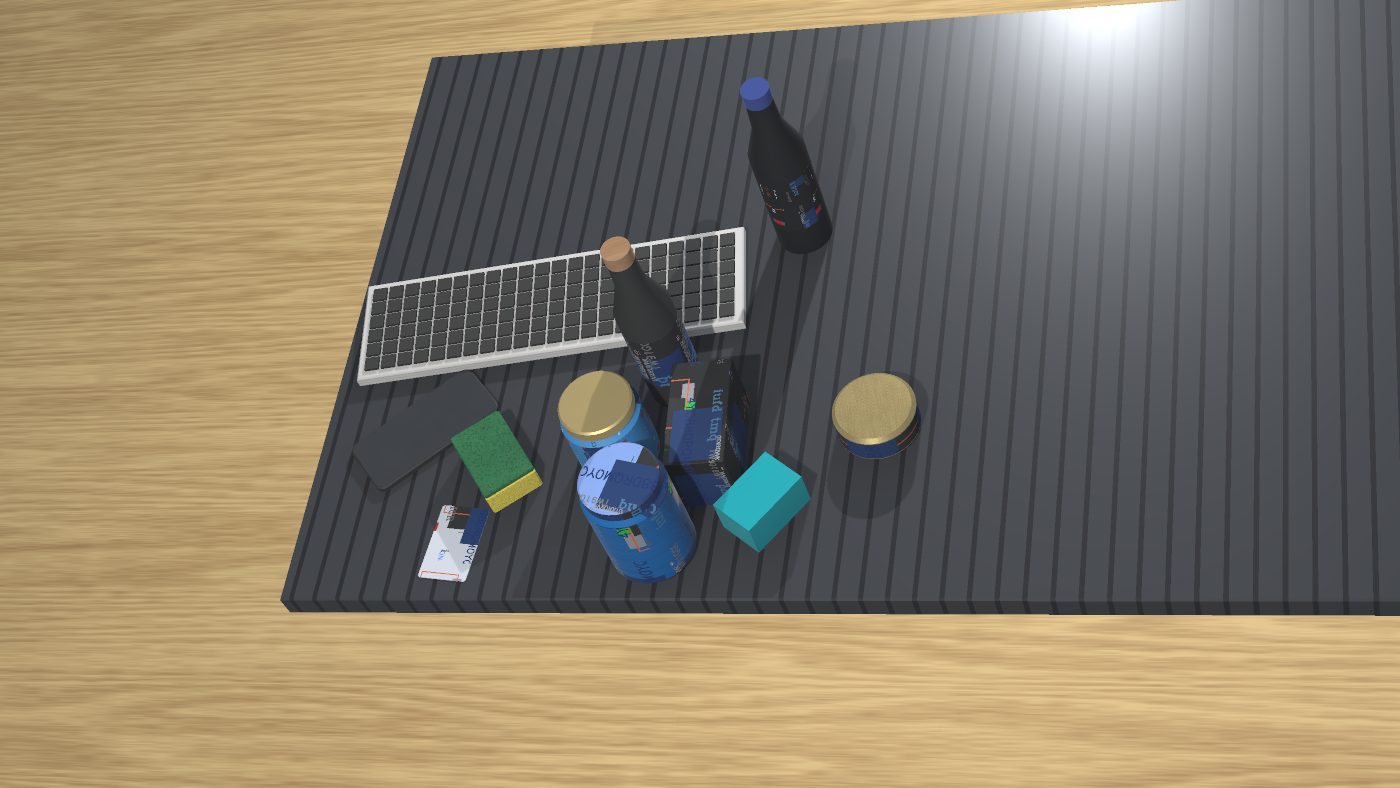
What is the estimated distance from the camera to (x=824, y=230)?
2.36 metres

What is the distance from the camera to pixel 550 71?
8.647ft

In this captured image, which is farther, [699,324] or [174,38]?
[174,38]

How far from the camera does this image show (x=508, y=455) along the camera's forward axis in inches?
89.84

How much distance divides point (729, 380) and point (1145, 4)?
0.67 metres

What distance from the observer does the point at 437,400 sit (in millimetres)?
2383

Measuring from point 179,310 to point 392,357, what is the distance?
4.436 ft

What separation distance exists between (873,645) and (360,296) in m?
1.10

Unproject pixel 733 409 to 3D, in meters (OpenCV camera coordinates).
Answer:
(0.033, 0.015, 2.213)

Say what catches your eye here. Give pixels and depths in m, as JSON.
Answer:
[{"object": "can", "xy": [876, 416], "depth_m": 2.190}, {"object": "bottle", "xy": [646, 319], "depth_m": 2.189}]

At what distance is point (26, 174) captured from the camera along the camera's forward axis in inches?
155.74

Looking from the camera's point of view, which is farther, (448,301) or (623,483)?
(448,301)

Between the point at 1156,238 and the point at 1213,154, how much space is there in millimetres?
120

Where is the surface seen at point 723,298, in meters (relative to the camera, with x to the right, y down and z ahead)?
(0.025, -0.101, 2.349)

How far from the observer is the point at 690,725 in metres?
2.98

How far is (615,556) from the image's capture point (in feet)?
7.08

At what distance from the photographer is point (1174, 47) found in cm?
240.6
